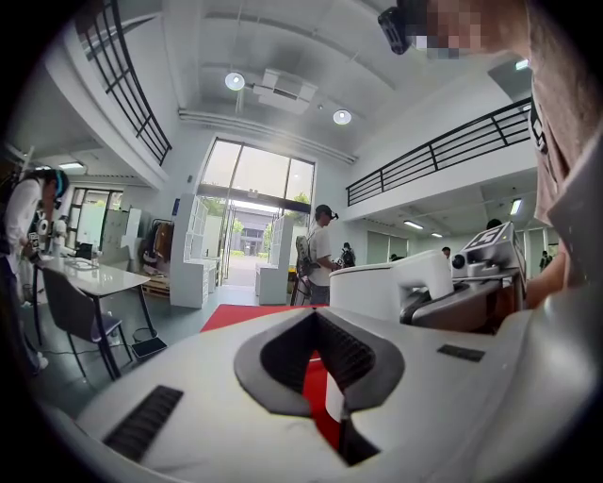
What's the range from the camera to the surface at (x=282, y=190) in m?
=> 3.93 m.
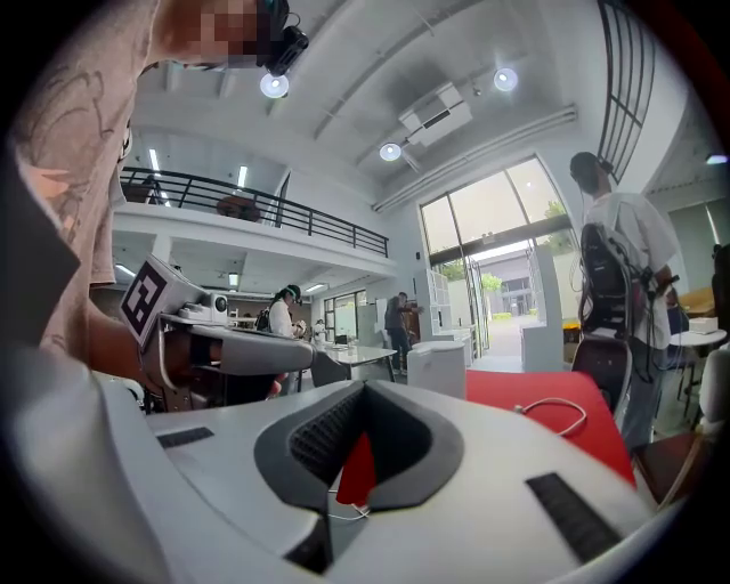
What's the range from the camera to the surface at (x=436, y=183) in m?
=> 3.66 m.
